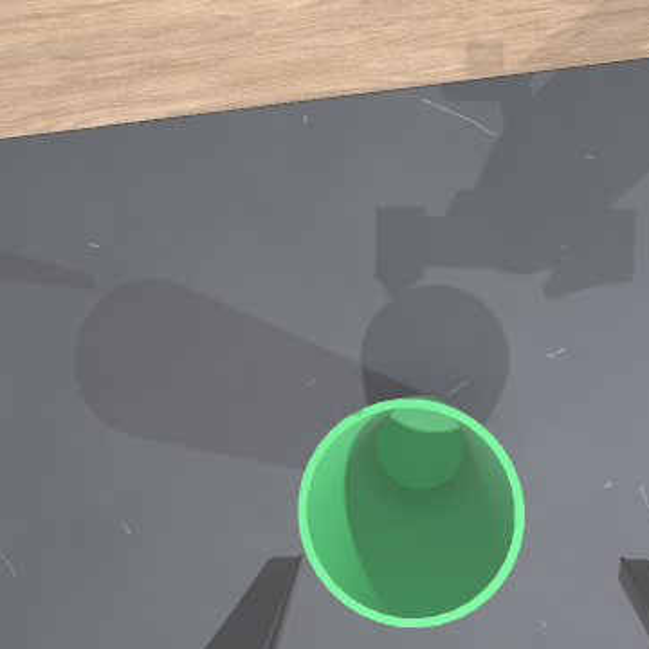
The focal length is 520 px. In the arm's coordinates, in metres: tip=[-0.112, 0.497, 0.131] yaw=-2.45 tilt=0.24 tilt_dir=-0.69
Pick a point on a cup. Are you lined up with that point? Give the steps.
Cup: at (411, 512)
Going straight down, the gripper lands at: (446, 430)
Offset right in the image: about -0.017 m
Offset up in the image: about -0.035 m
Image right, in the arm's axes = (cos(yaw), sin(yaw)) = (cos(-2.45), sin(-2.45)) = (-0.770, -0.638)
Image up, in the arm's axes = (-sin(yaw), cos(yaw)) = (0.638, -0.770)
Move = offset right * image right + offset up * image up = -0.017 * (-0.770, -0.638) + (-0.035) * (0.638, -0.770) = (-0.009, 0.038) m
New position = tip + move = (-0.112, 0.497) + (-0.009, 0.038) = (-0.121, 0.535) m
Length of the move = sqrt((-0.009)^2 + 0.038^2) = 0.039 m
Lined up (within 0.02 m)? 0.039 >= 0.02, so no
